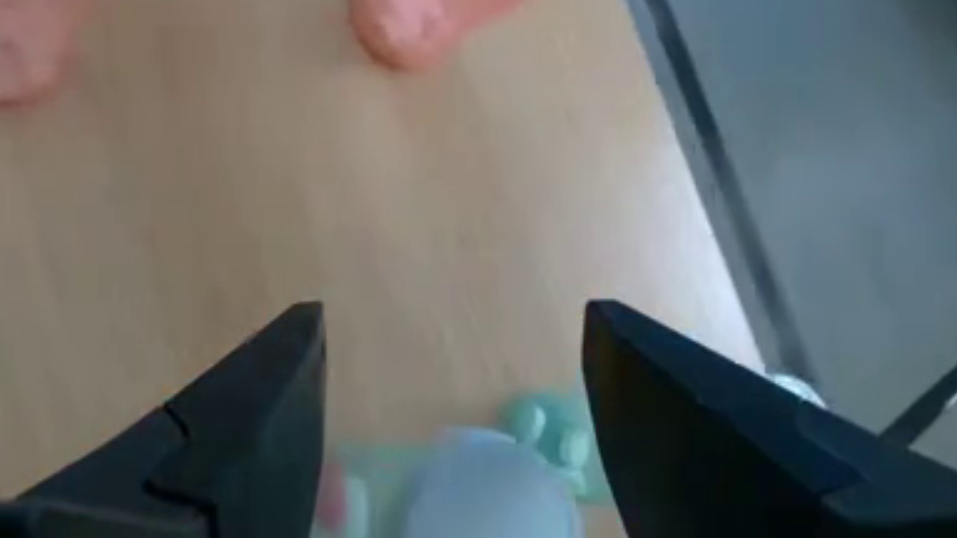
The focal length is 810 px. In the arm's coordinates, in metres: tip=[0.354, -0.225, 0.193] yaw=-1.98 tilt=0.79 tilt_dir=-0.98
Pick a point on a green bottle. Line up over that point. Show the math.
Green bottle: pixel (467, 524)
Going straight down, the gripper lands at: (307, 362)
Error right in the picture ≈ -0.005 m (measured in the arm's xy plane; from this camera angle, the point appears right of the landing spot)
Error up in the picture ≈ -0.024 m
Picture right, in the arm's axes = (cos(yaw), sin(yaw)) = (cos(-1.98), sin(-1.98)) = (-0.398, -0.917)
Picture up, in the arm's axes = (-sin(yaw), cos(yaw)) = (0.917, -0.398)
Move = error right × picture right + error up × picture up = -0.005 × (-0.398, -0.917) + (-0.024) × (0.917, -0.398) = (-0.020, 0.014) m
Goal = tip + move = (0.354, -0.225) + (-0.020, 0.014) = (0.334, -0.211) m
Distance to move = √((-0.020)² + 0.014²) = 0.024 m
Lined up before moving (within 0.02 m)? 0.024 ≥ 0.02, so no
